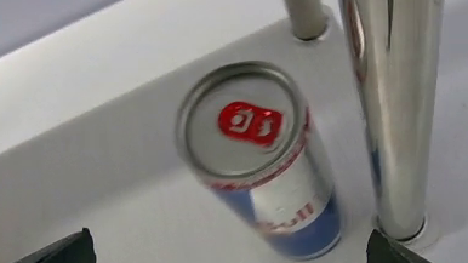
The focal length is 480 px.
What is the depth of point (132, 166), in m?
0.352
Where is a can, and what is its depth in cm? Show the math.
Location: (247, 139)
Edge pixels: (227, 203), (311, 119)
Size in pixels = √((311 - 227)² + (203 - 119)²) = 119 px
True size ≈ 4.6 cm
Depth = focal length · true size / size in pixels = 480 · 4.6 / 119 = 18.6 cm
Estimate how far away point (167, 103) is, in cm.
36.4
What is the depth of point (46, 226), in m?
0.355
